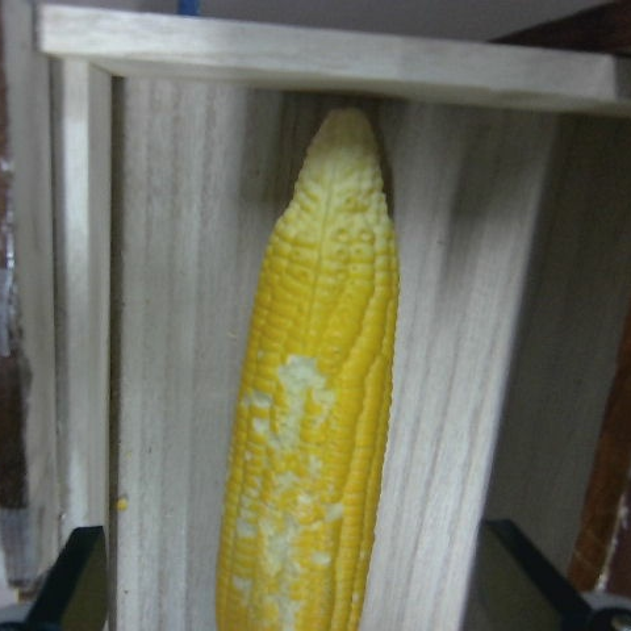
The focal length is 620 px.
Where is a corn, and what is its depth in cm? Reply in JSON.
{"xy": [310, 426], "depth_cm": 16.5}
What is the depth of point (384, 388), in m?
0.168
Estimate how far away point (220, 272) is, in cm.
20.1
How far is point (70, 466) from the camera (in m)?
0.175
